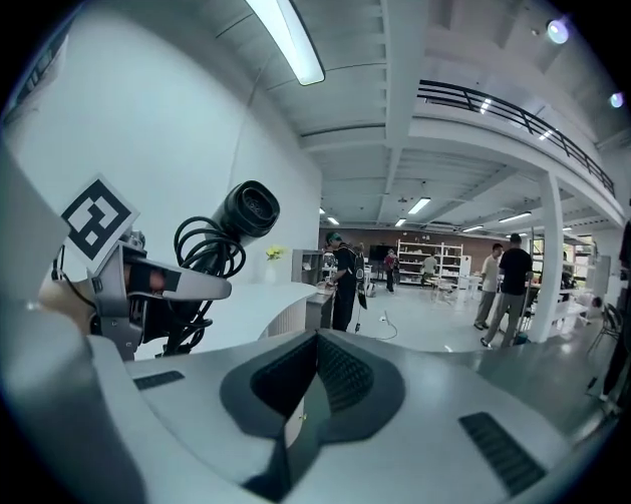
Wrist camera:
Which sits in front relative to the camera, the point at (400, 127) or the point at (421, 263)? Tell me briefly.

the point at (400, 127)

Hey, which is nearer the camera, the point at (365, 164) or the point at (406, 231)? Tell me briefly.

Closer: the point at (365, 164)

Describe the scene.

A gripper is in the foreground of a large, bright indoor space with white walls and a railed upper level. On the left, a black object with a coiled cord is beside another gripper bearing a black-and-white square marker. Several people are standing farther back, near counters, tables and shelves.

What's the camera depth reading for the point at (385, 224) (meters)? Tell me briefly.

About 4.30 metres.

How far does the hair dryer near (248, 210) lie from the point of view of this shot (meters)? Answer in a sentence.

It's 0.16 metres away.

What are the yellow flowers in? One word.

Vase

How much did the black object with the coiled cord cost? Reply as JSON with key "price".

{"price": "can't tell from the photo"}

